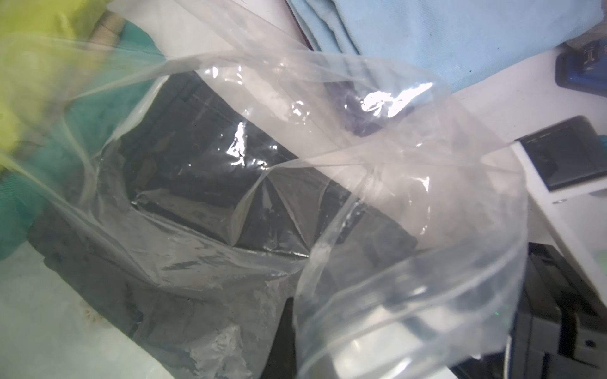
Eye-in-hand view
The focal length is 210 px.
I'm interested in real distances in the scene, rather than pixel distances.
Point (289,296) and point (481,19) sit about 11.2 inches from each other.
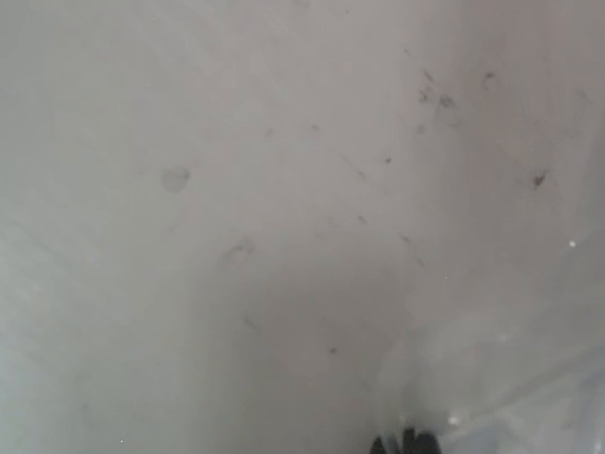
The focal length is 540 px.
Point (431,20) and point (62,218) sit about 2.4 inches from each other.
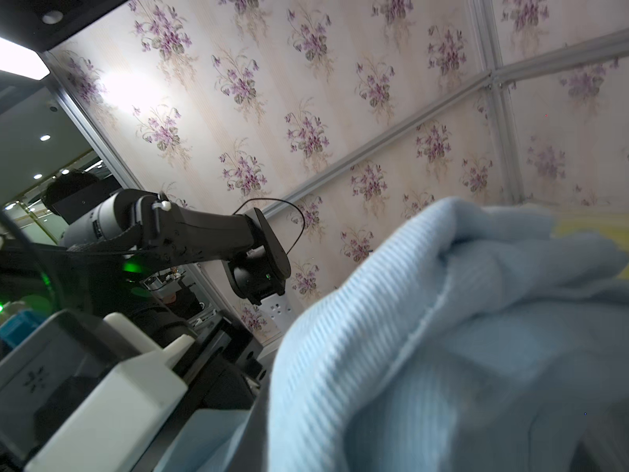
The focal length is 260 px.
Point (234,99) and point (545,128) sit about 33.1 inches from each other.
